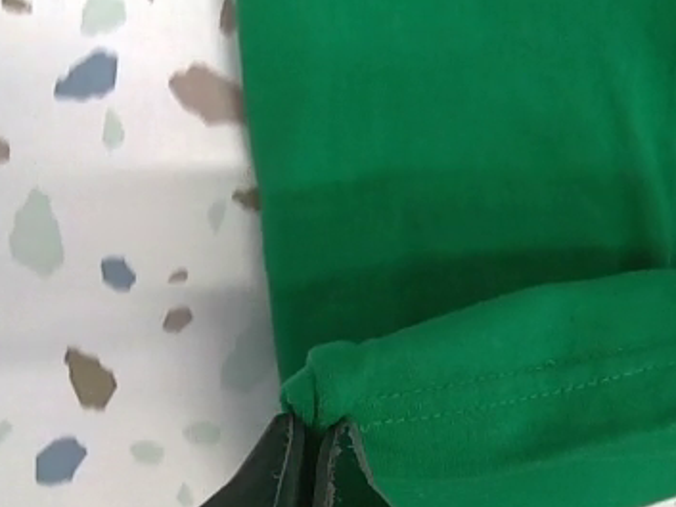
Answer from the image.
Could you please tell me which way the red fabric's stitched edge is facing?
The fabric with the stitched edge is actually green, not red, and that edge is toward the bottom right of the photo.

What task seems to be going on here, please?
Folding or handling a piece of cloth

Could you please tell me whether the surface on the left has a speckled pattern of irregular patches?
Yes, the surface has irregular patches scattered across it.

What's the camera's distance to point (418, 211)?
The camera sees point (418, 211) at a depth of 0.212 m.

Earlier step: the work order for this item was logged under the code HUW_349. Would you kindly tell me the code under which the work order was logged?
The work order was logged under the code HUW_349.

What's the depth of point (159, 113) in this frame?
Looking through the camera, point (159, 113) is about 0.188 m away.

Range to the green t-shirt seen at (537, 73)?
The depth at the green t-shirt seen at (537, 73) is 0.214 m.

